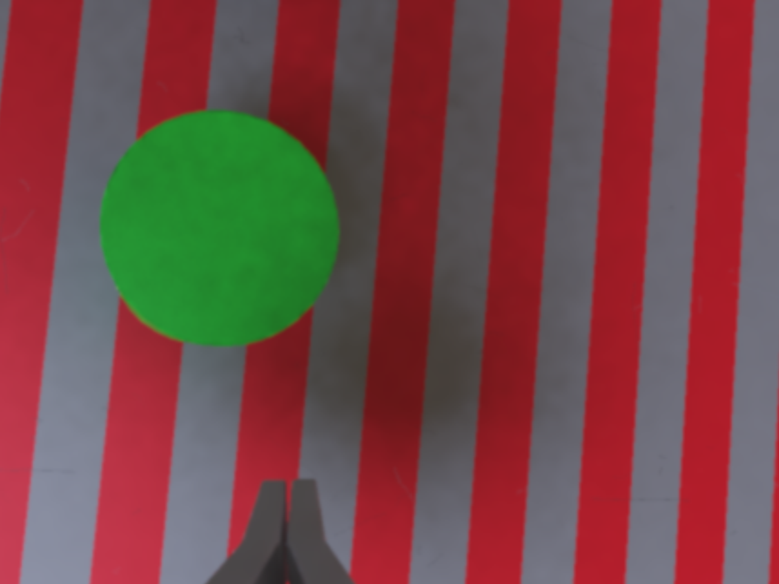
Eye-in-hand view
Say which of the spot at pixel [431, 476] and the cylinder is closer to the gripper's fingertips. Given the spot at pixel [431, 476] and the cylinder, the closer one to the gripper is the cylinder.
